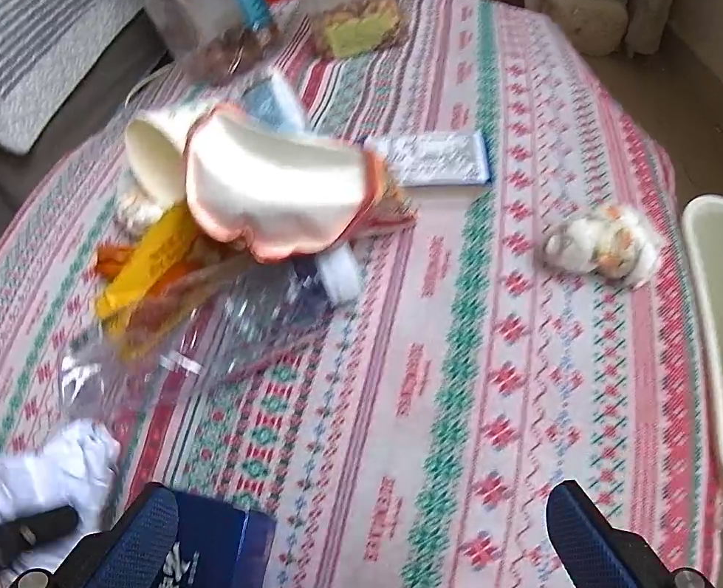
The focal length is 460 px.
Of the surface at (80, 158) and the surface at (159, 344), the one in front from the camera's view is the surface at (159, 344).
As the crow flies, the surface at (114, 555) to the surface at (15, 329) is 353 millimeters.
The z-distance from the camera to the surface at (114, 555) is 70 millimeters.
The photo places the surface at (293, 457) at a depth of 219 millimeters.
